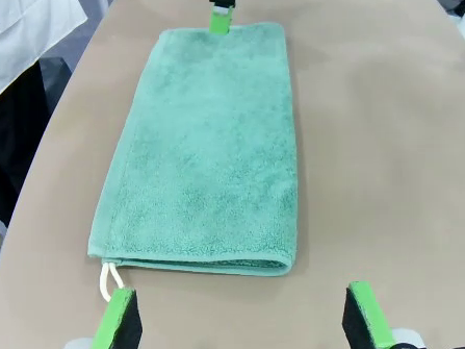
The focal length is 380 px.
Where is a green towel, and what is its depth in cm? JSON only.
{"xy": [199, 198], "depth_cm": 33.8}
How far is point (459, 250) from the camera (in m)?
0.308
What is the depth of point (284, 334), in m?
0.271
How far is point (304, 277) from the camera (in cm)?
29.7
